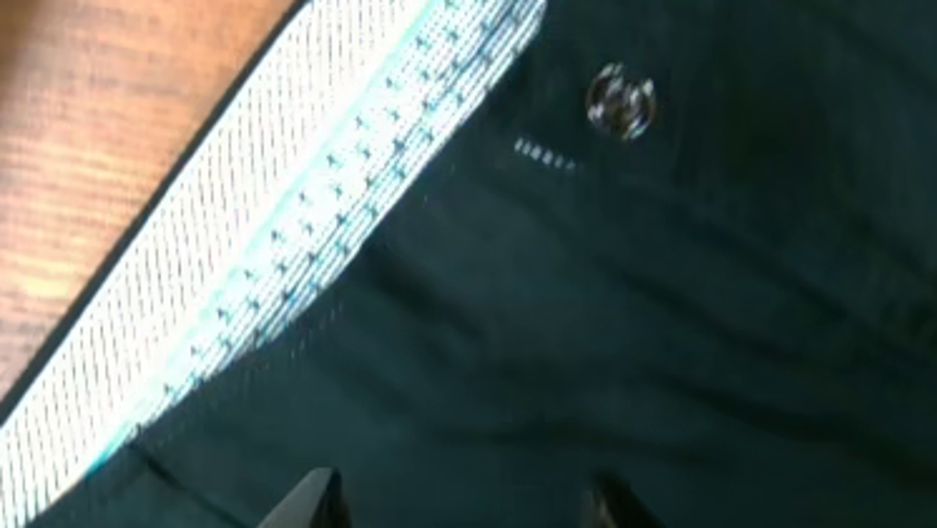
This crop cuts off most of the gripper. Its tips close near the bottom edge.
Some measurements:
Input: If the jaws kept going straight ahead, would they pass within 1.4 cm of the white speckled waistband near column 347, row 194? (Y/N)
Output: N
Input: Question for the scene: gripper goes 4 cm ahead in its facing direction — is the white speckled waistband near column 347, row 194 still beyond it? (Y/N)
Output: Y
